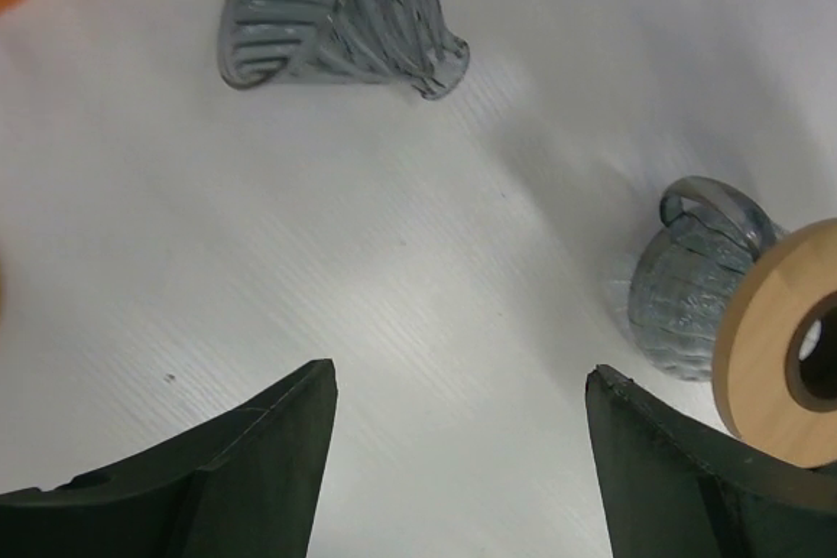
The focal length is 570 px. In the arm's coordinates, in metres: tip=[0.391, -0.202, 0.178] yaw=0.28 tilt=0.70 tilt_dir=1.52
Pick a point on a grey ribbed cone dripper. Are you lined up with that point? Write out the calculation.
Grey ribbed cone dripper: at (338, 25)
Spot straight below the gripper: (381, 283)
Error right in the picture ≈ -0.018 m
Error up in the picture ≈ 0.122 m
Picture right, in the arm's axes = (cos(yaw), sin(yaw)) = (cos(0.28), sin(0.28)) = (0.961, 0.276)
Picture up, in the arm's axes = (-sin(yaw), cos(yaw)) = (-0.276, 0.961)
Move = error right × picture right + error up × picture up = -0.018 × (0.961, 0.276) + 0.122 × (-0.276, 0.961) = (-0.051, 0.112) m
New position = tip + move = (0.391, -0.202) + (-0.051, 0.112) = (0.340, -0.090) m
Length of the move = √((-0.051)² + 0.112²) = 0.123 m
Lined up (within 0.02 m)? 0.123 ≥ 0.02, so no
